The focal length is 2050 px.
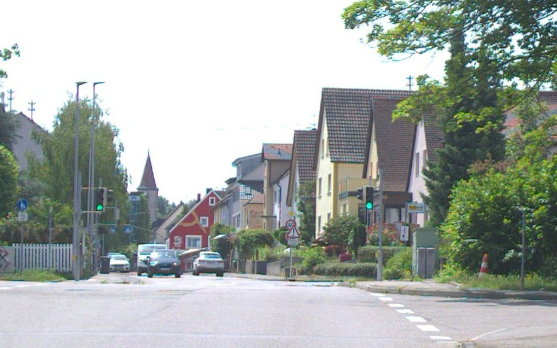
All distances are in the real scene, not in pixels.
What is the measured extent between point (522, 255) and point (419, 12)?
9.53 metres

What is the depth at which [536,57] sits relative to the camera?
4620 cm

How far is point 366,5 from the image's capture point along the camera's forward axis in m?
44.3

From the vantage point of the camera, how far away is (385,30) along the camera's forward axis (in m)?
44.1

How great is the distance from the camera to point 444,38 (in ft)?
149

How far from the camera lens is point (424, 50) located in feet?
151

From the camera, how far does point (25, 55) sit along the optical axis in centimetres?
6670

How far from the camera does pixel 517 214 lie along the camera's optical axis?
52.1 m

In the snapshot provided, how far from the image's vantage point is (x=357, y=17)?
1732 inches

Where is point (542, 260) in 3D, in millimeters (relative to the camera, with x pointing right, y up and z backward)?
(6632, -2155, -51187)

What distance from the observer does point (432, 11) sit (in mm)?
43399

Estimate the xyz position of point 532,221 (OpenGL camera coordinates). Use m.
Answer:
(6.40, -1.20, -51.59)

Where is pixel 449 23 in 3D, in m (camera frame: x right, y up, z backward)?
(3.66, 3.19, -43.77)
